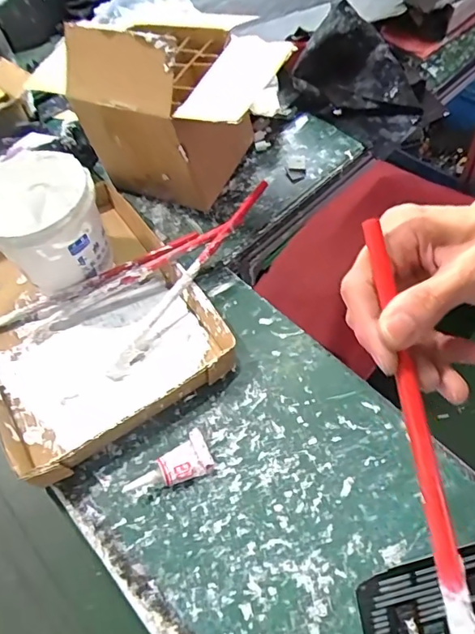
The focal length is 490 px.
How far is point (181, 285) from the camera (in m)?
0.521
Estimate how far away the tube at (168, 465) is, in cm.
44.7
